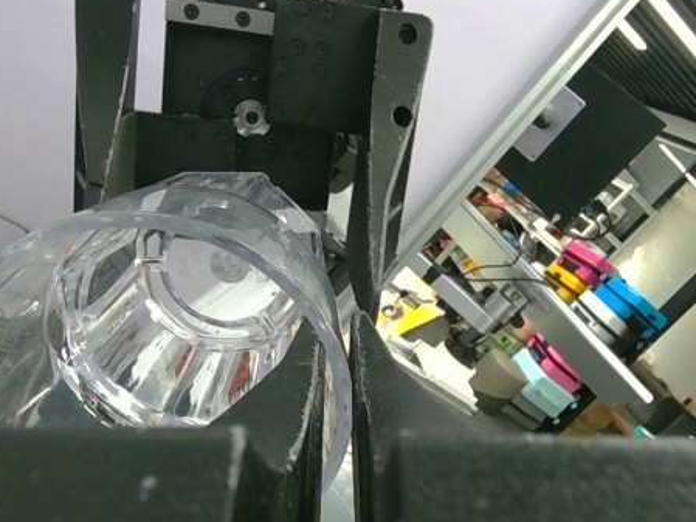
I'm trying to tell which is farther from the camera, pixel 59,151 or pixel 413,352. pixel 413,352
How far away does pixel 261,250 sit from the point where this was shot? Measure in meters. approx. 0.131 metres
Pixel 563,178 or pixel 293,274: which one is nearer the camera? pixel 293,274
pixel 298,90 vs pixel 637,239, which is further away pixel 637,239
